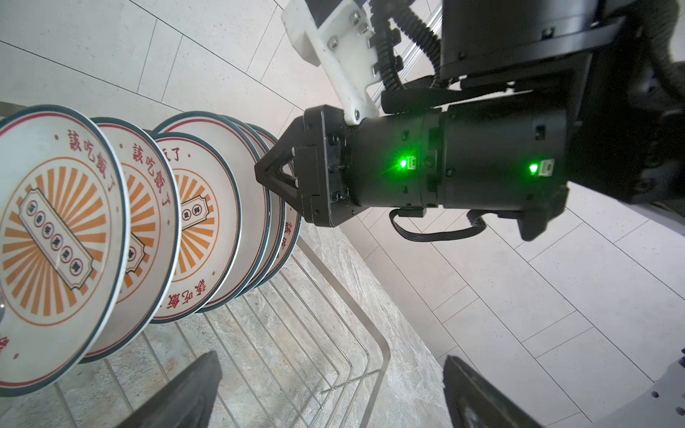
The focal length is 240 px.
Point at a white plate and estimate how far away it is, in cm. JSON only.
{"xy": [62, 190], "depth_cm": 17.5}
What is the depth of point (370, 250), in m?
0.800
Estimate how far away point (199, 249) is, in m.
0.243
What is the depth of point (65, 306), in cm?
16.4
